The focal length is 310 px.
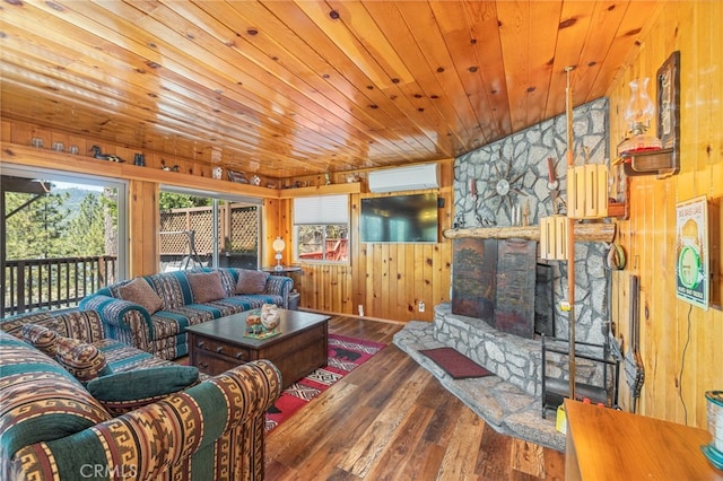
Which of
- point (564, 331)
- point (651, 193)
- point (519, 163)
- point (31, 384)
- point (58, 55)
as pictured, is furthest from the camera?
point (519, 163)

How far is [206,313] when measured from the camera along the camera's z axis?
348 centimetres

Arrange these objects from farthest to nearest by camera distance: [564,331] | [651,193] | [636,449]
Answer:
[564,331] > [651,193] > [636,449]

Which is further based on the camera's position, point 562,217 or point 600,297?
point 600,297

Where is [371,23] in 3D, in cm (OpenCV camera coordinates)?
(4, -102, 147)

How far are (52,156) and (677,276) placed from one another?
180 inches

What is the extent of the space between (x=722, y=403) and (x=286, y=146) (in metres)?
3.67

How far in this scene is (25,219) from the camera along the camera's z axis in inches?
121

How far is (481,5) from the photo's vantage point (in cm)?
134

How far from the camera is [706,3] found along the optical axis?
3.38ft

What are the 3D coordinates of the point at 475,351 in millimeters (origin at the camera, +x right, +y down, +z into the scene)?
(1092, 1070, 3018)

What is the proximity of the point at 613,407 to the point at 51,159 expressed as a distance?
5.00 m

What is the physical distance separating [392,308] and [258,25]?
395cm

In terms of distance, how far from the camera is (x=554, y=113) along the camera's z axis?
262 centimetres

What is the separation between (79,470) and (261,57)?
6.15 feet

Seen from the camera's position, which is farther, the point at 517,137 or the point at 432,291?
the point at 432,291

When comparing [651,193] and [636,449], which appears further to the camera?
[651,193]

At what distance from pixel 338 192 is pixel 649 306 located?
4070mm

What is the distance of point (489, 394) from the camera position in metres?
2.45

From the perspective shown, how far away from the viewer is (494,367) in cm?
276

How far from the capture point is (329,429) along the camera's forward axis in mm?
2135

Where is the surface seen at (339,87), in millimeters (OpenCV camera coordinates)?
(-149, -1035, 2121)

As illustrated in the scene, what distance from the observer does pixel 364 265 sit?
4977 mm
